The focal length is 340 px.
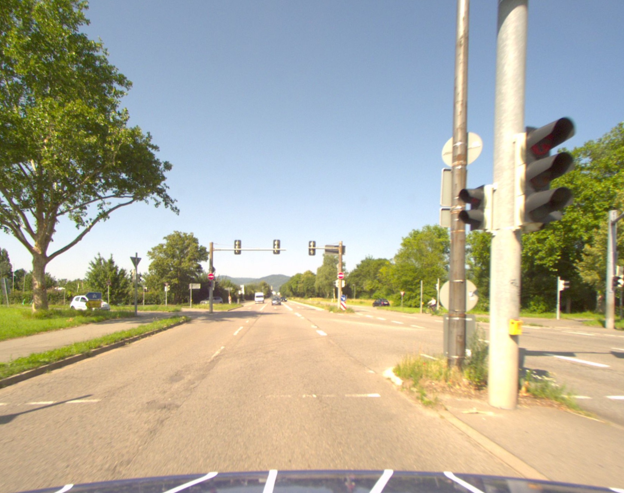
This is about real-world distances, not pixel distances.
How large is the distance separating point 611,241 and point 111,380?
2550cm

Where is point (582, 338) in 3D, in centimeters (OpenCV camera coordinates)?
(1148, 409, 1570)

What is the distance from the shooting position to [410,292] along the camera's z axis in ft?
186

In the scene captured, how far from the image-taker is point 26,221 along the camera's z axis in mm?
16835

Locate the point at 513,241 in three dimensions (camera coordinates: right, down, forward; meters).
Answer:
(2.45, -0.01, 4.62)

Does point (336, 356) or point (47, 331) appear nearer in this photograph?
point (336, 356)

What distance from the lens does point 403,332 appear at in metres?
15.6

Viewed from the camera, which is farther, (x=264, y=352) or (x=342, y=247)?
(x=342, y=247)

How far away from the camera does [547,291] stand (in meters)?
40.4

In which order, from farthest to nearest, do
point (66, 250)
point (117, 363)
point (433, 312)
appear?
point (433, 312), point (66, 250), point (117, 363)

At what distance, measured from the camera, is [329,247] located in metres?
33.0

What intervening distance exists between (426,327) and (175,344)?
44.3 feet

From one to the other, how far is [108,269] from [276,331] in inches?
1602

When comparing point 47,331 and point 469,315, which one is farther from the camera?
point 47,331

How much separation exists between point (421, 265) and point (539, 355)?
48.9m

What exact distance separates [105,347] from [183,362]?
3.27 meters

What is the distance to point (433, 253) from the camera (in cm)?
5841

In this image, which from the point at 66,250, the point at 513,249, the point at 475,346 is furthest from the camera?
the point at 66,250

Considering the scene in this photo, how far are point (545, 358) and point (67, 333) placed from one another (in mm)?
17131

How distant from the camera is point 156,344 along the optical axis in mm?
10956

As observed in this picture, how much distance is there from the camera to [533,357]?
9549 millimetres

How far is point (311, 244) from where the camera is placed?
33090 mm

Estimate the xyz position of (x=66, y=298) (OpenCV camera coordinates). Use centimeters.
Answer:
(-3917, 794, 4941)
